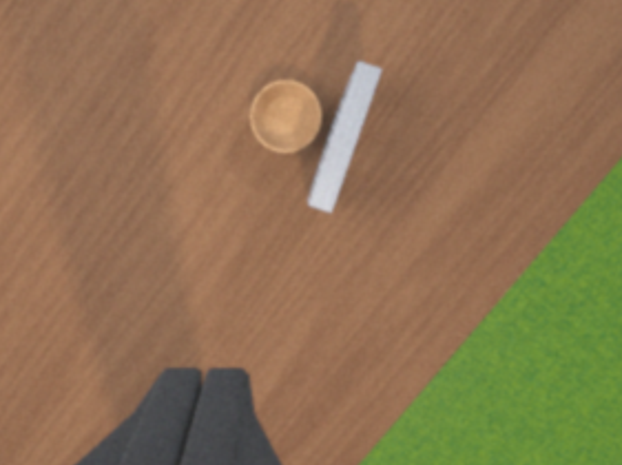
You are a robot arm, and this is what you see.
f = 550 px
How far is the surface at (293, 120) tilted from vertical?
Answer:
89 deg
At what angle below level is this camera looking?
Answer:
84 deg
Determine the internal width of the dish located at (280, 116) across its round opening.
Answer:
2.5 inches
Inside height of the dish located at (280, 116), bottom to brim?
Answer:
1.0 inches
